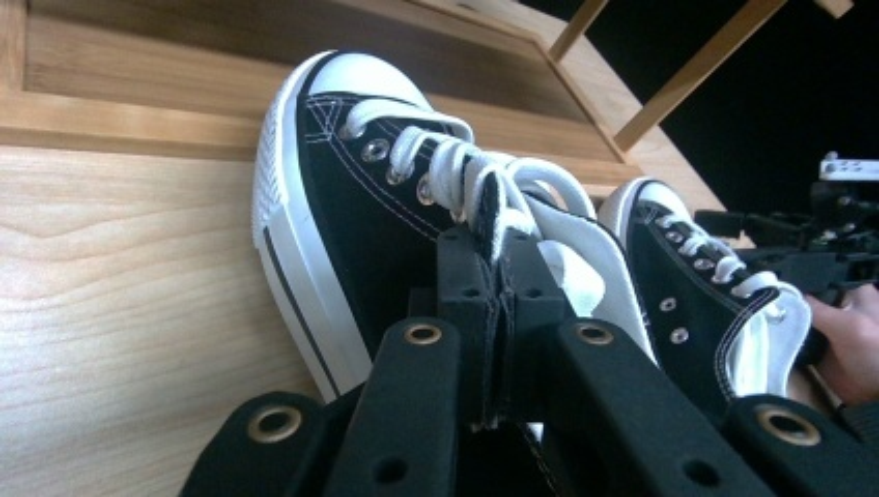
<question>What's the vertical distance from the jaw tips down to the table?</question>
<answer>The drop is 0.095 metres.</answer>
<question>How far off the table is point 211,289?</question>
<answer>It's 0.000 metres up.</answer>
